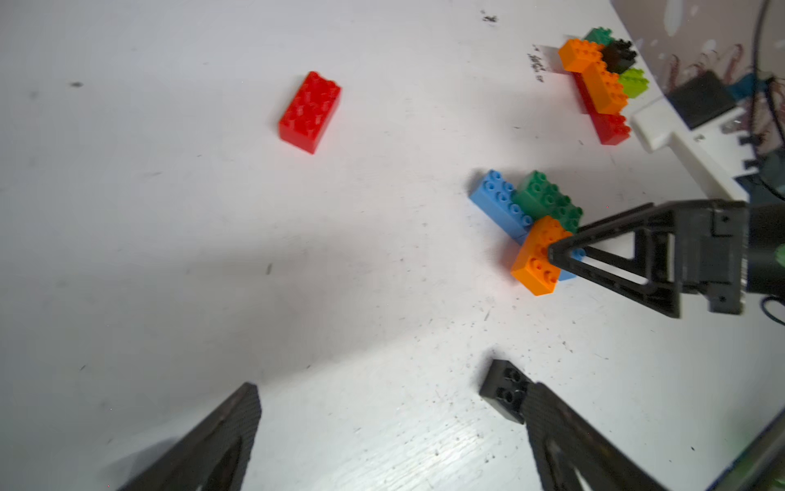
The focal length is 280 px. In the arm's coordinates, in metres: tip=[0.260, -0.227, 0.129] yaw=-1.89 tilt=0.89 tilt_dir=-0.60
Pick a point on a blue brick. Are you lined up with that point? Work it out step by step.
Blue brick: at (492, 197)
Spot straight below the gripper: (338, 374)
Error right in the picture ≈ 0.135 m
Error up in the picture ≈ 0.146 m
Picture right, in the arm's axes = (cos(yaw), sin(yaw)) = (cos(-1.89), sin(-1.89)) = (-0.314, -0.949)
Picture up, in the arm's axes = (-sin(yaw), cos(yaw)) = (0.949, -0.314)
Move = error right * picture right + error up * picture up = 0.135 * (-0.314, -0.949) + 0.146 * (0.949, -0.314) = (0.096, -0.174) m
Goal = tip + move = (0.260, -0.227) + (0.096, -0.174) = (0.356, -0.401) m
Length of the move = sqrt(0.096^2 + (-0.174)^2) = 0.199 m
Lined up (within 0.02 m)? 0.199 >= 0.02, so no
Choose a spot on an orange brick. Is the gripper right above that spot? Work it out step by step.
Orange brick: at (532, 270)
Spot straight below the gripper: (338, 374)
Error right in the picture ≈ 0.153 m
Error up in the picture ≈ 0.074 m
Picture right, in the arm's axes = (cos(yaw), sin(yaw)) = (cos(-1.89), sin(-1.89)) = (-0.314, -0.949)
Picture up, in the arm's axes = (-sin(yaw), cos(yaw)) = (0.949, -0.314)
Move = error right * picture right + error up * picture up = 0.153 * (-0.314, -0.949) + 0.074 * (0.949, -0.314) = (0.022, -0.168) m
Goal = tip + move = (0.260, -0.227) + (0.022, -0.168) = (0.282, -0.395) m
Length of the move = sqrt(0.022^2 + (-0.168)^2) = 0.169 m
Lined up (within 0.02 m)? 0.169 >= 0.02, so no
